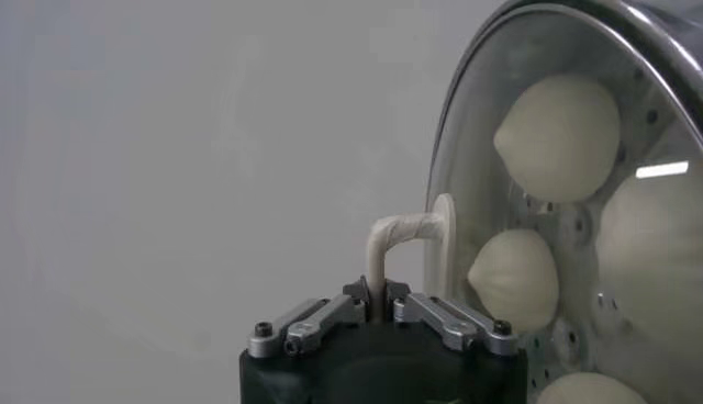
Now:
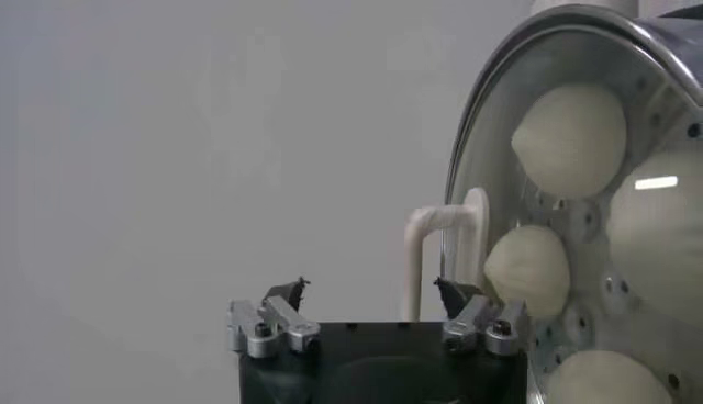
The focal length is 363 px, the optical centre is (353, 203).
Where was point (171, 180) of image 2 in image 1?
[145, 180]
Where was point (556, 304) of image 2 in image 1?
[544, 316]
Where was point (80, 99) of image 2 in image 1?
[45, 95]
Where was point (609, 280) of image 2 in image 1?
[599, 295]
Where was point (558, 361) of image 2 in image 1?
[547, 377]
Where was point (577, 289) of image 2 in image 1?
[566, 301]
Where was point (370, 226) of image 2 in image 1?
[355, 225]
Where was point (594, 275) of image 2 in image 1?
[585, 286]
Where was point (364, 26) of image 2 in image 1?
[346, 14]
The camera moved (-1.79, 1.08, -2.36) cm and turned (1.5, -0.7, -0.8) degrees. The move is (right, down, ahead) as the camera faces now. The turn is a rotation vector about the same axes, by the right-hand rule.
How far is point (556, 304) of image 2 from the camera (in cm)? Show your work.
In image 1: (544, 316)
Lens distortion: small
Corrected for the turn = (544, 316) rotated by (-1.5, 0.7, 0.8) degrees = (550, 330)
Disparity in y = 330 - 304 = 26 px
Pixels from centre = 330 - 203 = 127 px
Depth = (focal length · move down - pixels from centre · move ahead) / disparity = (363 · 1.08 - 127 · (-2.36)) / 26 = (392.04 - (-299.72)) / 26 = 691.76 / 26 = 26.6 cm
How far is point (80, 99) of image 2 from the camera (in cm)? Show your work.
In image 1: (45, 95)
Lens distortion: small
Corrected for the turn = (45, 95) rotated by (-1.5, 0.7, 0.8) degrees = (56, 102)
Disparity in x = 56 - 80 = -24 px
Pixels from centre = 56 - 353 = -297 px
Depth = (focal length · move right - pixels from centre · move ahead) / disparity = (363 · (-1.79) - (-297) · (-2.36)) / (-24) = (-649.77 - 700.92) / (-24) = -1350.69 / (-24) = 56.3 cm
